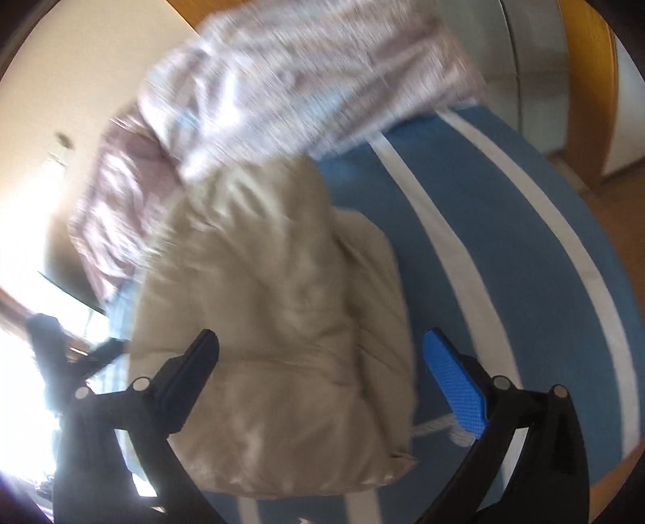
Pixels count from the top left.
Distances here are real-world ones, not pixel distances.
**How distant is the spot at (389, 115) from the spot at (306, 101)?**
approximately 12.5 centimeters

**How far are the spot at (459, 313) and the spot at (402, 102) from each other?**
approximately 30.2 centimeters

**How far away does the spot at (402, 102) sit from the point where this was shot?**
approximately 29.5 centimeters

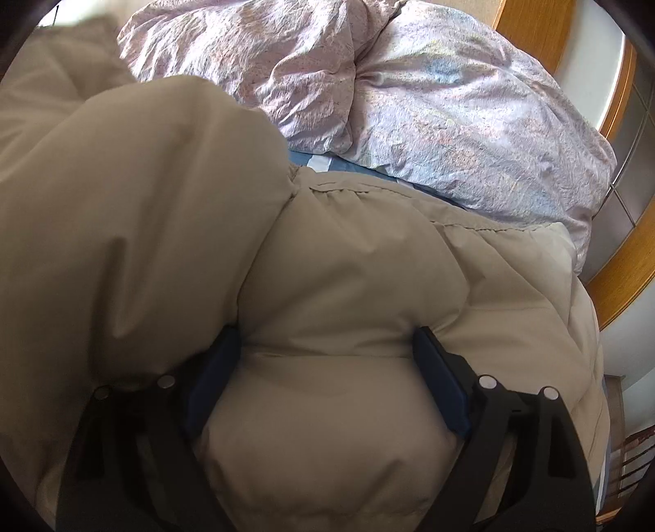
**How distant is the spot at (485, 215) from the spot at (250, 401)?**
approximately 39.8 centimeters

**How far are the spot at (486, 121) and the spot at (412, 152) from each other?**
approximately 13.3 centimeters

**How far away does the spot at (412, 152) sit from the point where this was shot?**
approximately 31.0 centimeters

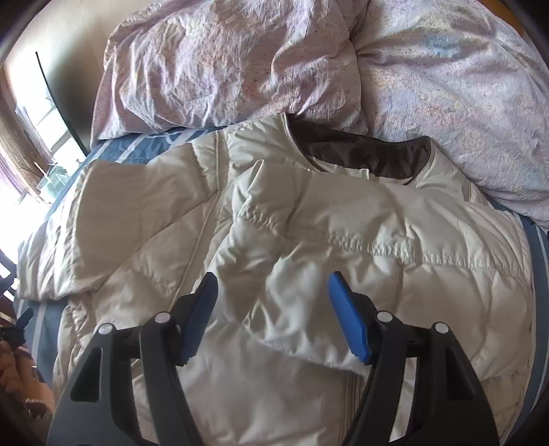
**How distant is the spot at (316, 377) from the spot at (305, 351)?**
approximately 2.0 centimeters

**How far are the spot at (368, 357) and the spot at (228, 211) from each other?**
approximately 17.1 centimeters

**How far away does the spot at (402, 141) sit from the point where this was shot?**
approximately 23.8 centimeters

